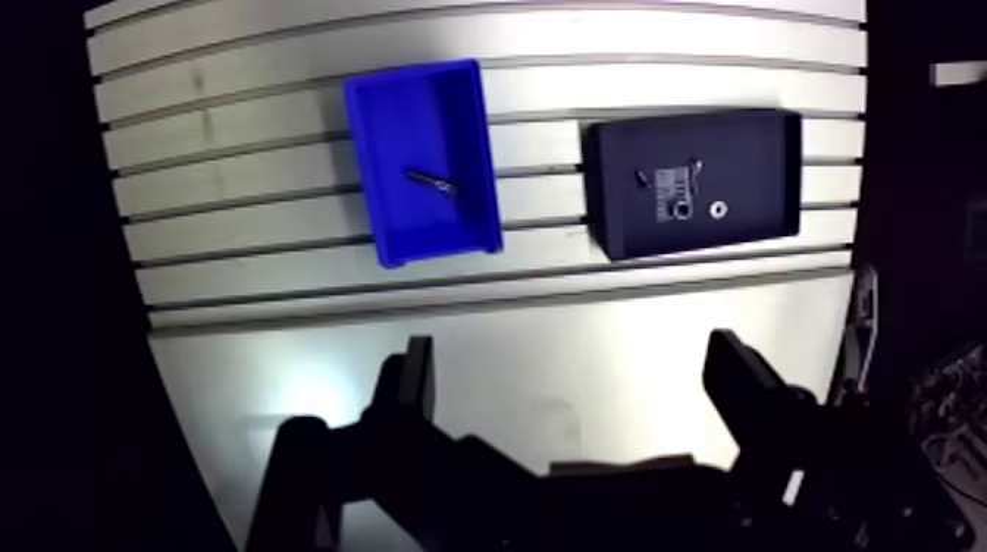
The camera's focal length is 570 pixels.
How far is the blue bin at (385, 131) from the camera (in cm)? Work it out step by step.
Actual span ≈ 10.2 cm
Edge pixels: (360, 173), (490, 153)
Span in pixels = √((490 - 360)² + (173 - 153)²) = 132 px
Depth = focal length × actual span / span in pixels = 570 × 10.2 / 132 = 44.0 cm
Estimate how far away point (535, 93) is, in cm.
47.4
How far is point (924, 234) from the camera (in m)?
1.547
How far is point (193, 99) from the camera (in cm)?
45.9
